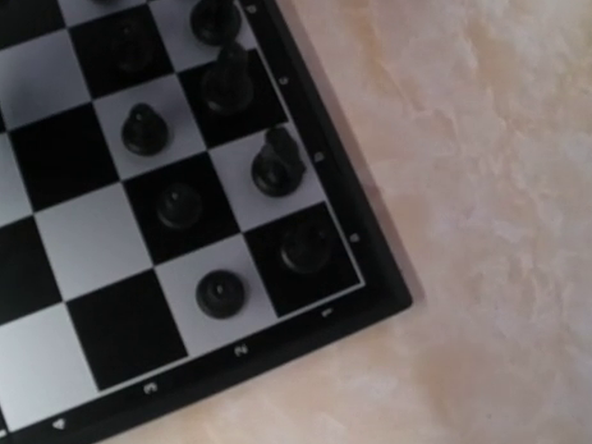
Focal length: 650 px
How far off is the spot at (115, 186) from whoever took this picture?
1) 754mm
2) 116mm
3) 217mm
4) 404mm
3
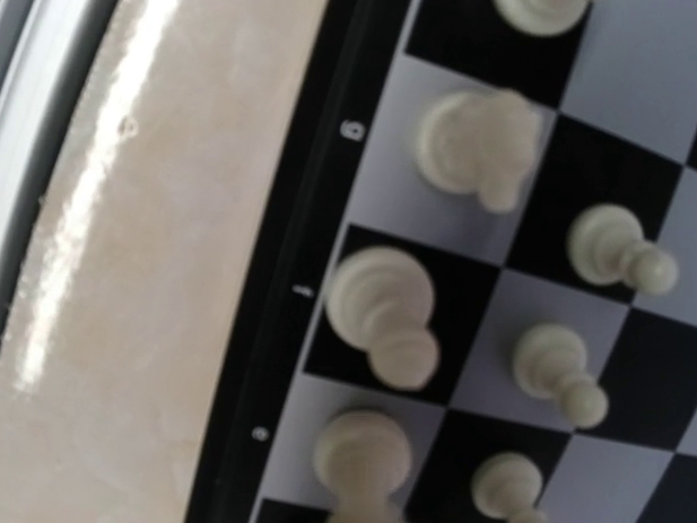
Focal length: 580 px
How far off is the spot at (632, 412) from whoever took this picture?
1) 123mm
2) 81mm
1
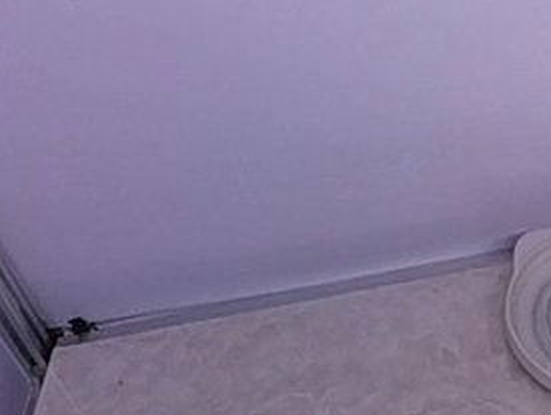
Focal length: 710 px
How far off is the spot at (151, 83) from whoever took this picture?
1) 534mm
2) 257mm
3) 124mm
1
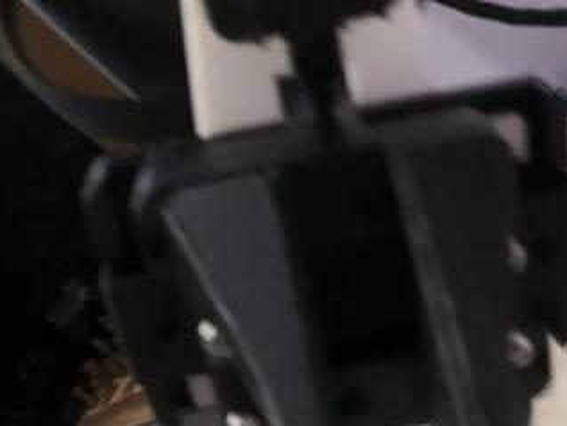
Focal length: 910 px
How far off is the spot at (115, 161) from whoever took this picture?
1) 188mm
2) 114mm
1
